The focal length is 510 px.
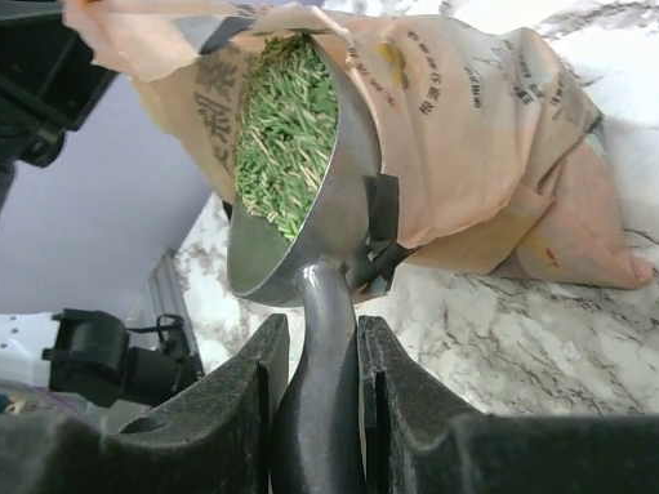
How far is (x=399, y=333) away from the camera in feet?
1.188

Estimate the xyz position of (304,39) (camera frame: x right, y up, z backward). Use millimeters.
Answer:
(-8, 73, -180)

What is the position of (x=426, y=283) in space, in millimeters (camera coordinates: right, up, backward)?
(69, -26, -360)

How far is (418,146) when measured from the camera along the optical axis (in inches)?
6.59

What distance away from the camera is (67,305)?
825 millimetres

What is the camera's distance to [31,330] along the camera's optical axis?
20.39 inches

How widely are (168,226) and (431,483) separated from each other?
2.697 feet

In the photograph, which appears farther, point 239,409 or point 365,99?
point 365,99

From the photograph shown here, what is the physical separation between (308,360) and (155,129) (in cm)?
70.2

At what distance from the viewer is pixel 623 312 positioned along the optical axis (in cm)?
24.6

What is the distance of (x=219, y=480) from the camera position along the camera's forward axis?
62 mm

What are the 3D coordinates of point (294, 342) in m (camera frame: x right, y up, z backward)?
(-0.031, -0.086, -0.459)

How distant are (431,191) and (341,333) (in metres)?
0.064

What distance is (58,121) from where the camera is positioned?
29.1 centimetres

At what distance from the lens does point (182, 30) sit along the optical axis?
0.544 ft

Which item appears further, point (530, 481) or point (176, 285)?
point (176, 285)

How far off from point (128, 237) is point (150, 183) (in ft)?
0.317

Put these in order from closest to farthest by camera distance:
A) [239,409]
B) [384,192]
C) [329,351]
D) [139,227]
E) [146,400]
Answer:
[239,409]
[329,351]
[384,192]
[146,400]
[139,227]

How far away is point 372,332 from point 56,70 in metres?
0.247

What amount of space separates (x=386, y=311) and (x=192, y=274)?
0.412 metres

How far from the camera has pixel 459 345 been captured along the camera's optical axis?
12.48 inches

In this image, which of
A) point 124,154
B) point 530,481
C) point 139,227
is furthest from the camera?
point 139,227

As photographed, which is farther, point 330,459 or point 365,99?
point 365,99
